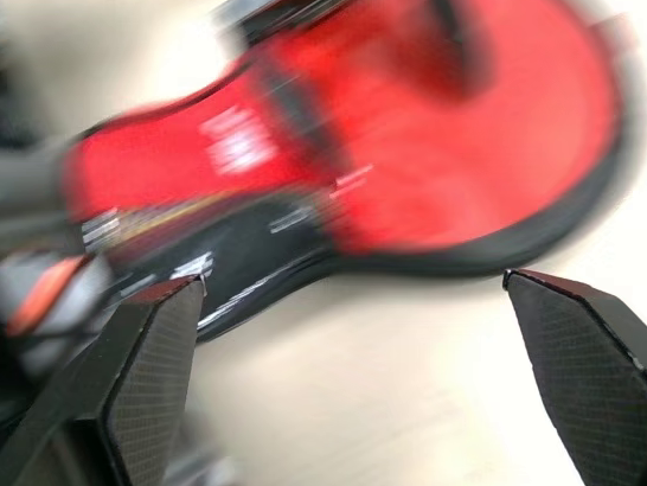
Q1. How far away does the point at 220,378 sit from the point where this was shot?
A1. 21.9 centimetres.

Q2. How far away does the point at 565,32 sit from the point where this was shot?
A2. 24.7 centimetres.

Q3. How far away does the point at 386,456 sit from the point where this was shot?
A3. 22.0 centimetres.

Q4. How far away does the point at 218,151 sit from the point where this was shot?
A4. 22.7 centimetres.

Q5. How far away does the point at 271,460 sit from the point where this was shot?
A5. 21.7 centimetres.

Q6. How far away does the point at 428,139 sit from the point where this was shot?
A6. 23.5 centimetres.

